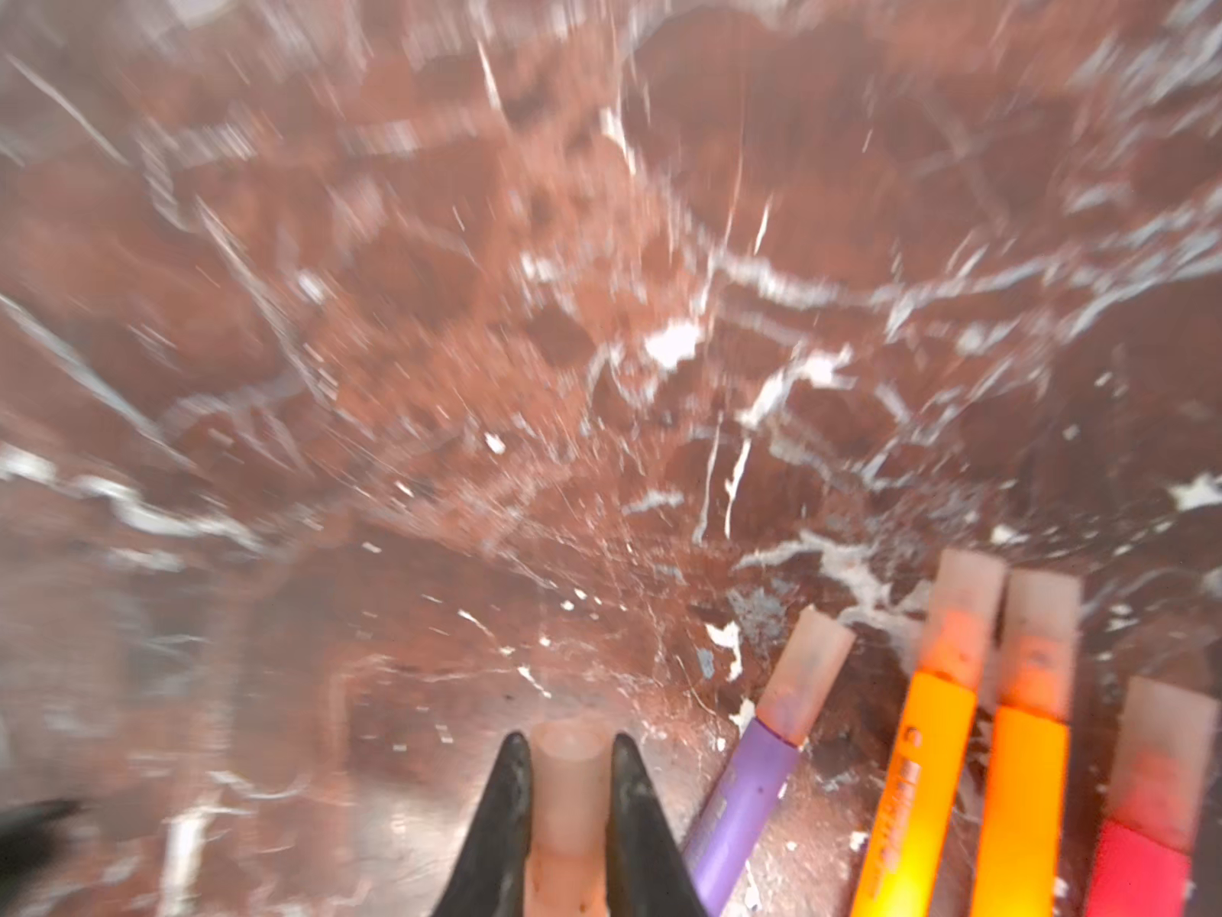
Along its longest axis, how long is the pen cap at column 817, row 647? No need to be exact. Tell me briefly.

Around 4 centimeters long.

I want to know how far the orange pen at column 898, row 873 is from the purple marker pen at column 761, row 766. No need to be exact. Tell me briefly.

It comes to 4 centimeters.

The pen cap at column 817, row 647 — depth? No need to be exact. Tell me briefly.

15 centimeters, roughly.

